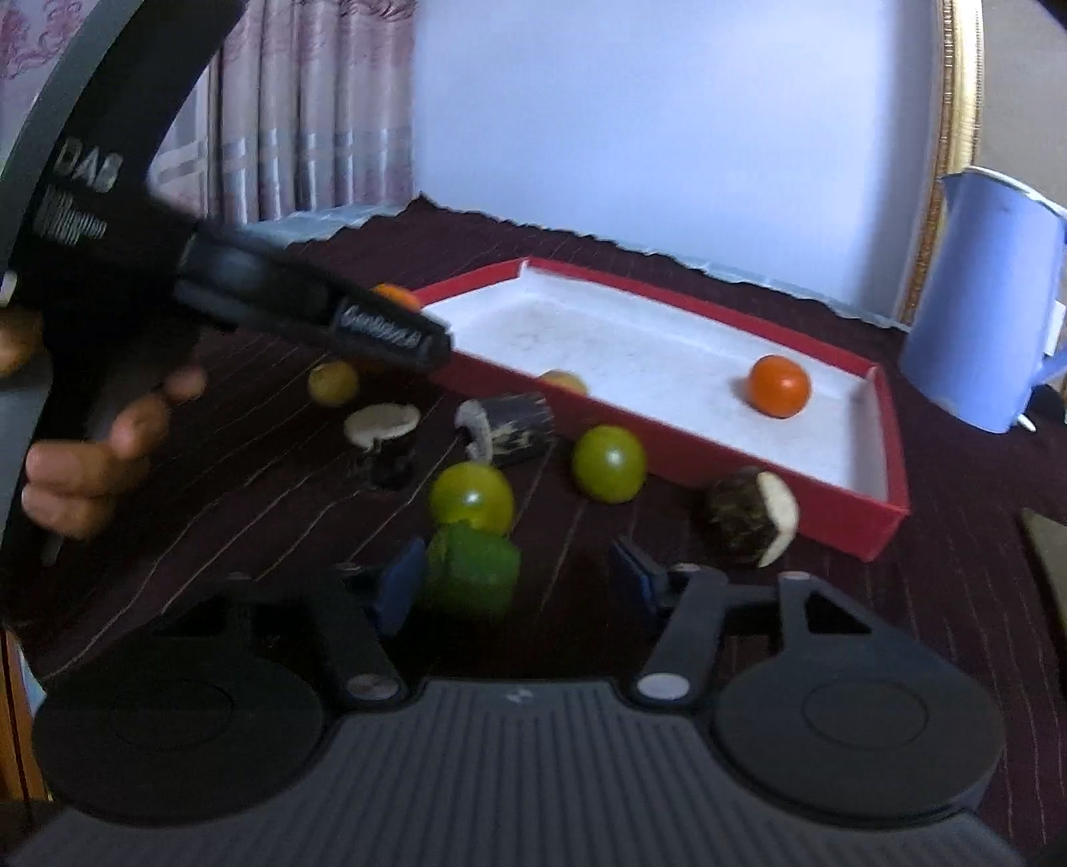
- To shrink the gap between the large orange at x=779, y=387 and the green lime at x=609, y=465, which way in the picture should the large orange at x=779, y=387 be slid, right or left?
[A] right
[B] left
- [B]
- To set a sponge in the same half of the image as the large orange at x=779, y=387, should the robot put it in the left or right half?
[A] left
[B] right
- [B]
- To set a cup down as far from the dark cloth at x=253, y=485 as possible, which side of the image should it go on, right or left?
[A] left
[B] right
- [B]
